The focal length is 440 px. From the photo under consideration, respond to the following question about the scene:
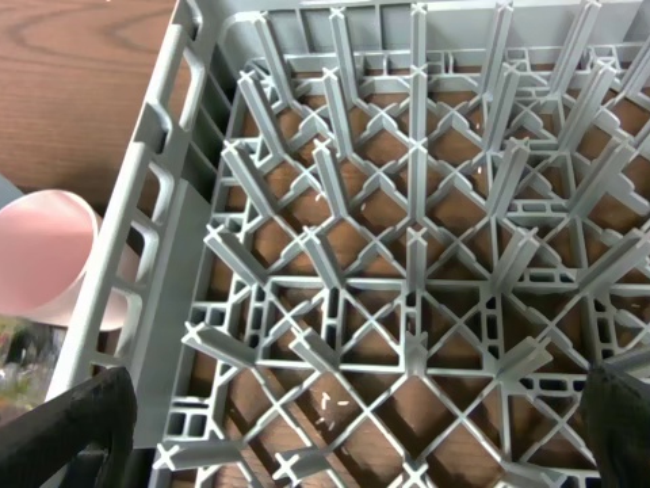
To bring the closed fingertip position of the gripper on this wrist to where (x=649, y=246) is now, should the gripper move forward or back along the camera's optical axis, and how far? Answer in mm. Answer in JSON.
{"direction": "forward", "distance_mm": 93}

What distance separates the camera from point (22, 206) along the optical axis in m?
0.27

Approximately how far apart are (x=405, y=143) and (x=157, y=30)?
293mm

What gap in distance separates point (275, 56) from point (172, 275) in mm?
179

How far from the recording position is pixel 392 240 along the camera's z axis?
0.979 feet

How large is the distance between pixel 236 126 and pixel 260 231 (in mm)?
97

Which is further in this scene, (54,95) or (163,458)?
(54,95)

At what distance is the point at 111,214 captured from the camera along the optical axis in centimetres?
23.9

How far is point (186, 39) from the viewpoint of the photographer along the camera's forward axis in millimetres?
300

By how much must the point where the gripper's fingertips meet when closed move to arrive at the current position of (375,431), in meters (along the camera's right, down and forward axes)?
(0.023, 0.076, 0.163)

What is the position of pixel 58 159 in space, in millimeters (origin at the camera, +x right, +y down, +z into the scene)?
(-232, -74, 400)

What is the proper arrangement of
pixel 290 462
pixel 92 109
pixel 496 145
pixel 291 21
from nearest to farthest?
pixel 290 462 < pixel 496 145 < pixel 291 21 < pixel 92 109

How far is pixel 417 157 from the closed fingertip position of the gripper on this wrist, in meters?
0.17

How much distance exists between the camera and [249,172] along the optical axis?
0.890 feet

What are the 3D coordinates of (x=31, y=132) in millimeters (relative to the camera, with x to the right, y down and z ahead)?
(-267, -103, 421)

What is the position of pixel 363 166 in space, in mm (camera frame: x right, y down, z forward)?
(29, -57, 323)

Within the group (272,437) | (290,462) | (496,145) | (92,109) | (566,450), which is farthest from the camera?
(92,109)

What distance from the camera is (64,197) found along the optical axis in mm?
266

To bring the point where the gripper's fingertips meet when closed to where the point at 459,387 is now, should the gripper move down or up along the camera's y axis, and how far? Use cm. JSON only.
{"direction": "down", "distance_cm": 5.1}

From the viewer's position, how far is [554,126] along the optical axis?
31.1 centimetres

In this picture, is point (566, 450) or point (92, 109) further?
point (92, 109)

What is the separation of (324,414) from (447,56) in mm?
288

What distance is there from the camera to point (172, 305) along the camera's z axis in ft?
0.92

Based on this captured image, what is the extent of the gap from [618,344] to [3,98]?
561 mm

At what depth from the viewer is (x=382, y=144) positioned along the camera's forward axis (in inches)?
13.24

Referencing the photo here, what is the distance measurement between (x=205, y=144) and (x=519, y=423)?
280 mm

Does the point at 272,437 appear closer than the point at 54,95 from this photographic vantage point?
Yes
